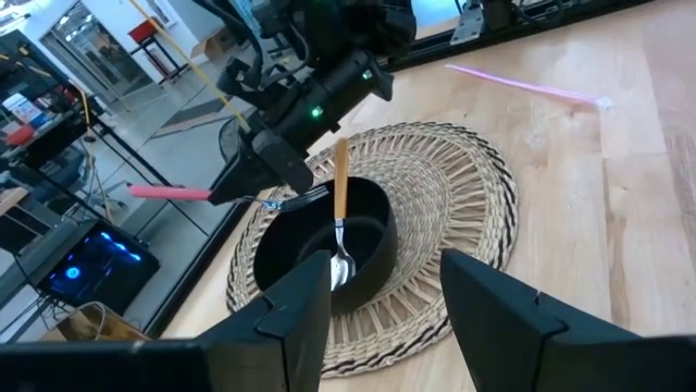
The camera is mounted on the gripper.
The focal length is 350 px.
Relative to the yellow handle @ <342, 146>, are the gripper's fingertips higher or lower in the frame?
lower

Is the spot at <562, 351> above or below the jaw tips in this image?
below

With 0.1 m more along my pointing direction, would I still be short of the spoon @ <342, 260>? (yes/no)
yes

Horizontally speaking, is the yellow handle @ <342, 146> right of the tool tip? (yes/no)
no

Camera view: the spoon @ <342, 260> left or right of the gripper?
left

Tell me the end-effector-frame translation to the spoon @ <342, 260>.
0.020 m left, 0.130 m down and 0.230 m forward

